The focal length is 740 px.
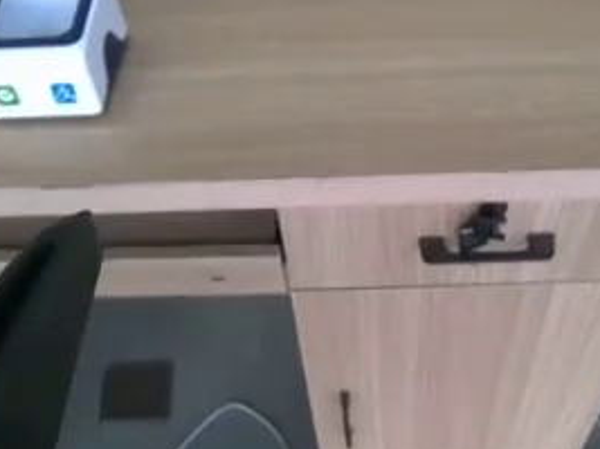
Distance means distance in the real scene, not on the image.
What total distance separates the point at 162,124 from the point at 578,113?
0.309 metres

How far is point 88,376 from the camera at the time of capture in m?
1.143

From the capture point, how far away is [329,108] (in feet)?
1.838

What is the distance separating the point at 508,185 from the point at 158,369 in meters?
0.776

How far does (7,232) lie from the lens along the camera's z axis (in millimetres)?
585

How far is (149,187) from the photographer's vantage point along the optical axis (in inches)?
20.11

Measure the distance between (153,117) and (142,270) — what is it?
118 millimetres

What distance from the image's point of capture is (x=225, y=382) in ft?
3.693

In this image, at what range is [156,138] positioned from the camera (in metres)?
0.544

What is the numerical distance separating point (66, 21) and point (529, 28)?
36.7 centimetres

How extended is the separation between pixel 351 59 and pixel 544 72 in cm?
15.3

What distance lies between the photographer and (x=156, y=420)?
1.092 metres

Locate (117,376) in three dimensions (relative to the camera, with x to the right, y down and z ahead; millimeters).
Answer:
(-284, 238, 1140)

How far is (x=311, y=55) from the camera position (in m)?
0.605

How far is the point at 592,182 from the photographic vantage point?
510 millimetres

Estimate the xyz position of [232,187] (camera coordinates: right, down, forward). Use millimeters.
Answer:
(-46, -25, 512)

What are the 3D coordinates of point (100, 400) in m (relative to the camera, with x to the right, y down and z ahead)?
(-0.306, 0.271, 1.118)

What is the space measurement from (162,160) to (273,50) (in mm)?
148
